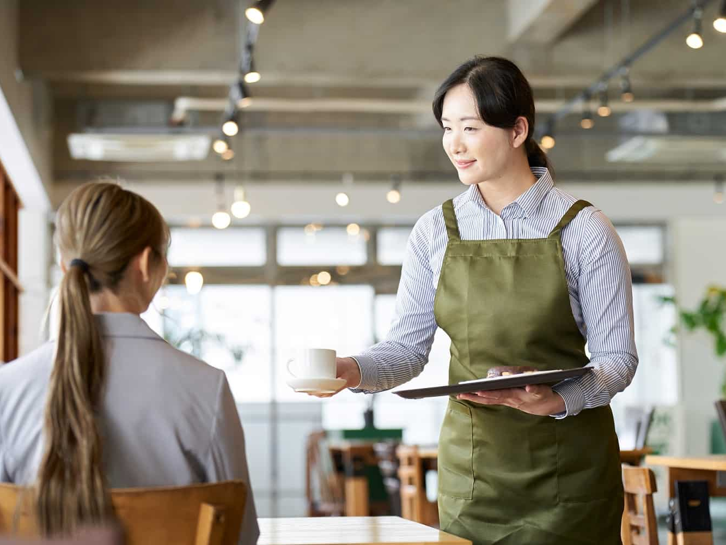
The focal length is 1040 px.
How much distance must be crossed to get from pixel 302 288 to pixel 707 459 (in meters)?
8.76

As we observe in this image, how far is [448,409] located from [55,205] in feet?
30.8

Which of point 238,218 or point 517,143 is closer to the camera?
point 517,143

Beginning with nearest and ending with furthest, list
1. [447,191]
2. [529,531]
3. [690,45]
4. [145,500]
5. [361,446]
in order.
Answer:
[145,500] → [529,531] → [690,45] → [361,446] → [447,191]

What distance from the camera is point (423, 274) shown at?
2.34 m

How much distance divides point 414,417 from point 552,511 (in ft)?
32.0

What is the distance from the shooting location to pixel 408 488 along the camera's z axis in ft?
19.1

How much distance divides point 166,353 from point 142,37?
6533mm

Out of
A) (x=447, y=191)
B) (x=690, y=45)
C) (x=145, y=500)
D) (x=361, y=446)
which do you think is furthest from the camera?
(x=447, y=191)

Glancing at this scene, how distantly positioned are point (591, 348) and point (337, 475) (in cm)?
649

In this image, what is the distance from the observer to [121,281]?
1.63 metres

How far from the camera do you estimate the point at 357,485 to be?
21.4ft

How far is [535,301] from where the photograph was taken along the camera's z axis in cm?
210

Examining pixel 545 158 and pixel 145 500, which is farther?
pixel 545 158

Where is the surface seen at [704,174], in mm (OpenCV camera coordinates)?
(3842, -1100, 11670)

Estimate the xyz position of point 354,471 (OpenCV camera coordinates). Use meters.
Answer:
(-0.06, 1.27, 6.64)

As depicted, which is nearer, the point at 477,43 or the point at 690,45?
the point at 690,45

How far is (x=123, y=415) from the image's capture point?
1.53m

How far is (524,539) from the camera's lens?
2.04m

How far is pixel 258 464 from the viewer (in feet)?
37.3

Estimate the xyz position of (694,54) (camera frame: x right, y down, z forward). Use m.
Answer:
(2.60, -1.71, 8.14)

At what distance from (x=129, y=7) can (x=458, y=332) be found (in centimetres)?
620

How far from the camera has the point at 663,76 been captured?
817 centimetres
